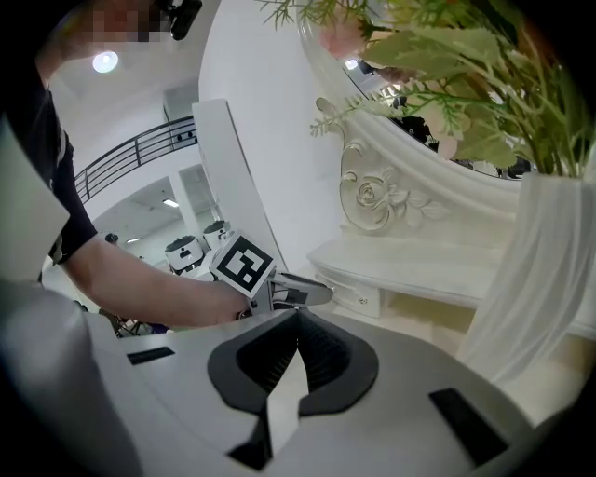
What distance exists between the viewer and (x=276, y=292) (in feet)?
0.637

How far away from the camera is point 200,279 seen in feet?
2.537

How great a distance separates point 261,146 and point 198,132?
51.8cm

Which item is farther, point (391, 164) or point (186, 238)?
point (186, 238)

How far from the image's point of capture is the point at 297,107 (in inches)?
12.35

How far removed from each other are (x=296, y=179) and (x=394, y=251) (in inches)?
15.72

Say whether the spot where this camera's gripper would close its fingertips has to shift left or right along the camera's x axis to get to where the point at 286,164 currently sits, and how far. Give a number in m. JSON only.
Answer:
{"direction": "left", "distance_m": 0.045}

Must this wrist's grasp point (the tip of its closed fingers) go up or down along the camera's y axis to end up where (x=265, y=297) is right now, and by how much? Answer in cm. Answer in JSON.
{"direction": "down", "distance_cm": 2.5}

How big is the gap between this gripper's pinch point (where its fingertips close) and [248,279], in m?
0.077

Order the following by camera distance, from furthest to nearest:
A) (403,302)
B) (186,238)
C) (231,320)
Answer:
(186,238)
(403,302)
(231,320)

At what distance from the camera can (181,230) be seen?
3.221 m

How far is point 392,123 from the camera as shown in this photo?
156 mm

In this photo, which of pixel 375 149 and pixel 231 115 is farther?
pixel 231 115

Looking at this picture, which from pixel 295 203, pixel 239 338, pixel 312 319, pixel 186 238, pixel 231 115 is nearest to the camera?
pixel 239 338

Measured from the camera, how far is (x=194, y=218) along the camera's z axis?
85.36 inches

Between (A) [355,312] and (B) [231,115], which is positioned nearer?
(A) [355,312]

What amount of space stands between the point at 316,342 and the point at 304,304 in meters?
0.133

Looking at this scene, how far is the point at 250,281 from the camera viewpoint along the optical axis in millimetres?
161

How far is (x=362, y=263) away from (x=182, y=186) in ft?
9.912

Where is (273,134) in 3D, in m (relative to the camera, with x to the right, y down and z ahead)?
(-0.104, -0.406, 0.473)

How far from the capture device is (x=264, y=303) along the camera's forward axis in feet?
0.567

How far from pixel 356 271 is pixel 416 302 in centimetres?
14.0

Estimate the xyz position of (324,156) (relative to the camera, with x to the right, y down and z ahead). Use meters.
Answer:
(0.065, -0.217, 0.336)

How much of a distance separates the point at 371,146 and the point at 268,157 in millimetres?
513

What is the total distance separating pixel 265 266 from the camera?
16.9 centimetres

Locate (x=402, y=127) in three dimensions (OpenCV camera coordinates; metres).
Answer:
(0.156, -0.169, 0.151)

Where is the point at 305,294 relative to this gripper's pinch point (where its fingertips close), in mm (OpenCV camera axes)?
(16, 34, 103)
